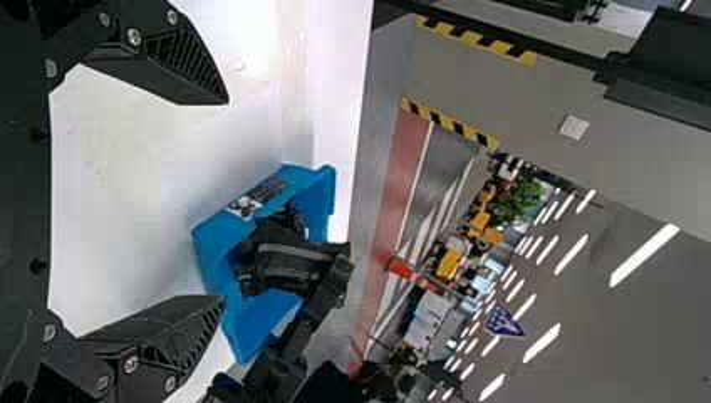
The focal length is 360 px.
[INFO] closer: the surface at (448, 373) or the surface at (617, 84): the surface at (617, 84)
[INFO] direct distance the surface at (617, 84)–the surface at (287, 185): 4.8 ft
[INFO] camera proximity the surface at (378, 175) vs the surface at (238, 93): the surface at (238, 93)
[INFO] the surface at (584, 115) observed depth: 6.9 ft
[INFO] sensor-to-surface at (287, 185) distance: 1.7 ft
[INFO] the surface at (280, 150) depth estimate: 1.8 ft
